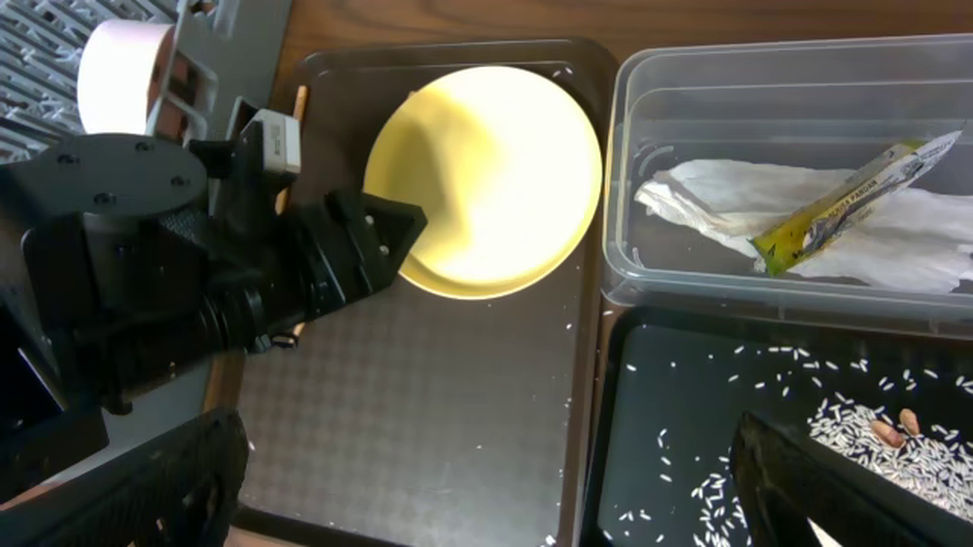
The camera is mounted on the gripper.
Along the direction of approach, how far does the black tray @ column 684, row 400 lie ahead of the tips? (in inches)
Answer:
About 7.6 in
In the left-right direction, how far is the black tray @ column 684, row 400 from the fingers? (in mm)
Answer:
134 mm to the right
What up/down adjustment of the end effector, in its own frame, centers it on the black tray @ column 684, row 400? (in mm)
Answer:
144 mm down
